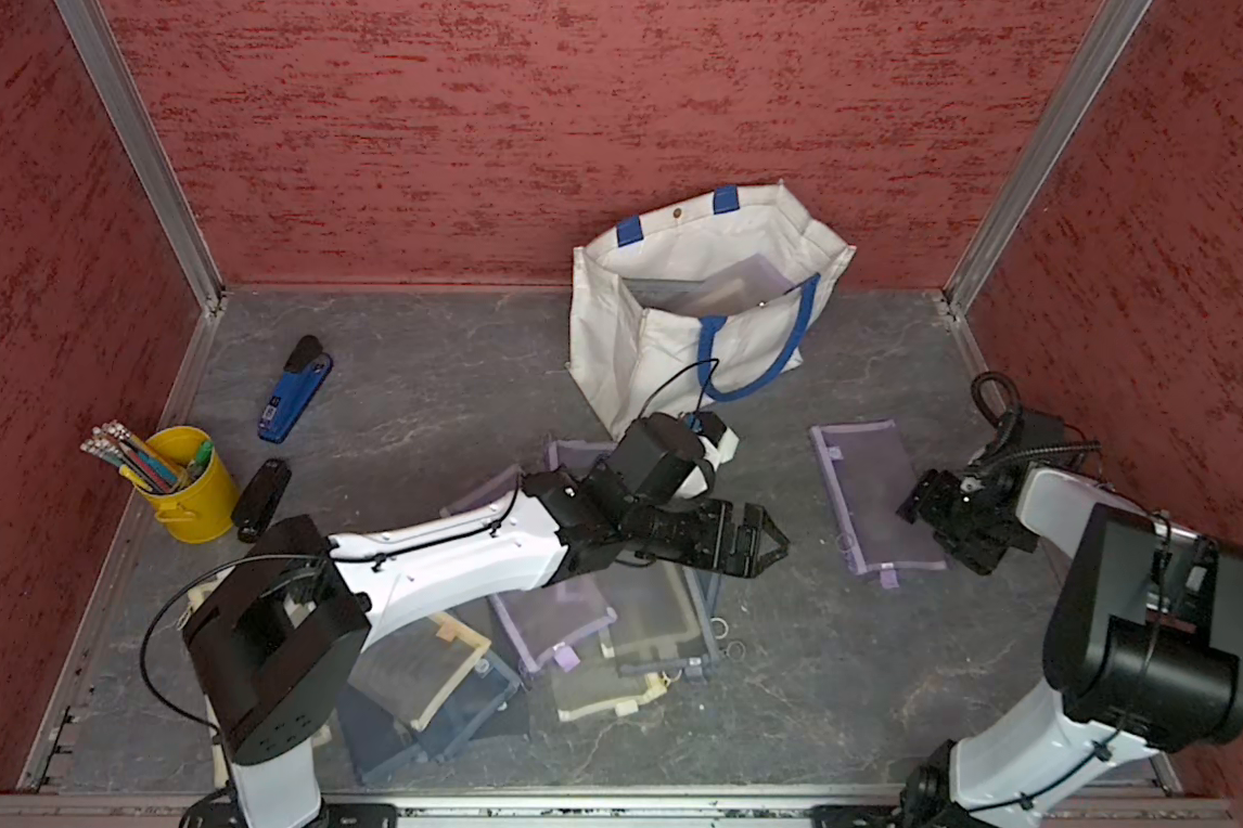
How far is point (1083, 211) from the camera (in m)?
0.995
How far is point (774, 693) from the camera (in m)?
0.854
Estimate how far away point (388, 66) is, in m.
0.969
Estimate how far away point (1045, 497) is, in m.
0.654
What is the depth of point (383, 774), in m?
0.791
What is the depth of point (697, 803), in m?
0.791
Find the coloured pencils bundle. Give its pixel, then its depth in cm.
(129, 453), 85.3 cm
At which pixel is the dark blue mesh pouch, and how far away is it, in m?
(381, 746), 0.803 m
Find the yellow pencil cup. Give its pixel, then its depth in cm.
(202, 510), 90.3 cm
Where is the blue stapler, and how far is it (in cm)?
(309, 364), 111.4 cm
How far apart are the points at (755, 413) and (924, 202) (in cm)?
40.3
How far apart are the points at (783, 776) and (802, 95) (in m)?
0.790
